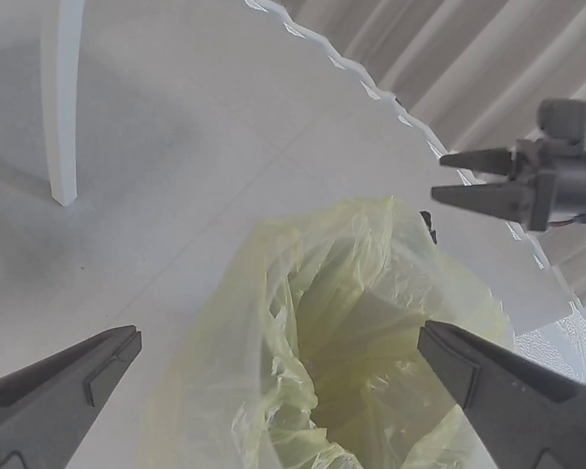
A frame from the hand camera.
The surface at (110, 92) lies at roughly 470 millimetres from the camera.
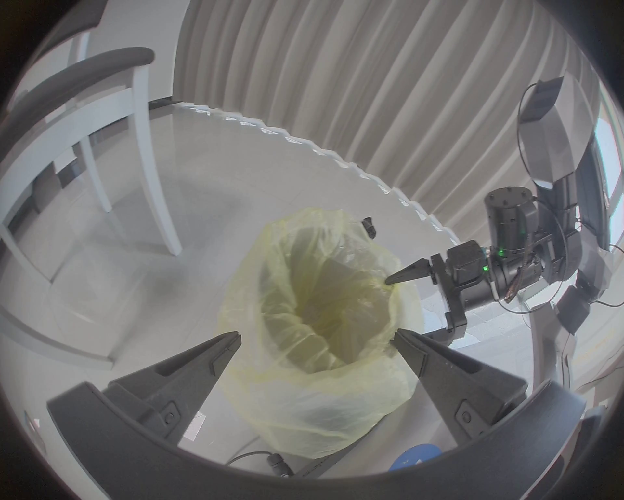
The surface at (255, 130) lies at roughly 1022 millimetres from the camera.
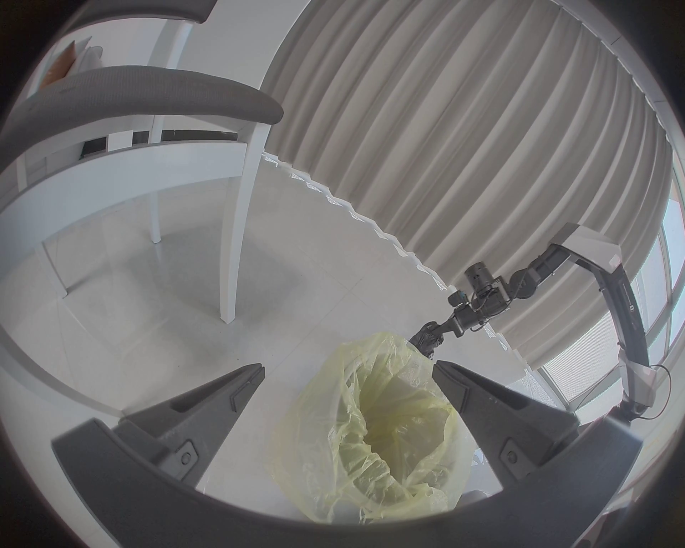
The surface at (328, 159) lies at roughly 1246 millimetres from the camera.
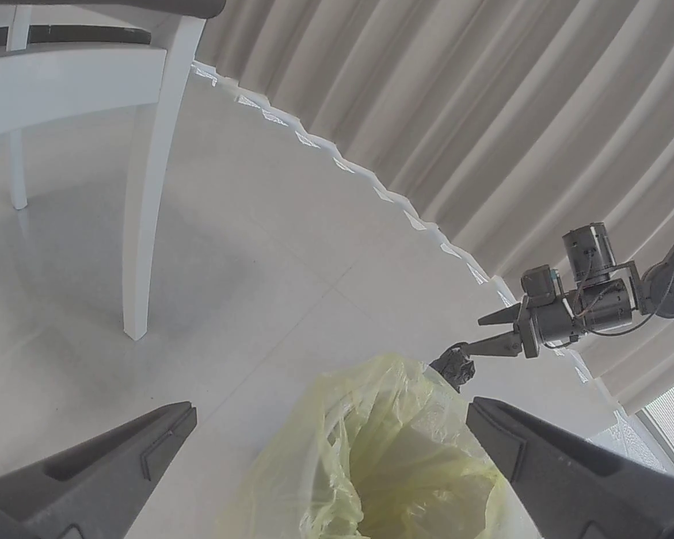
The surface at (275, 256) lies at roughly 673 millimetres from the camera.
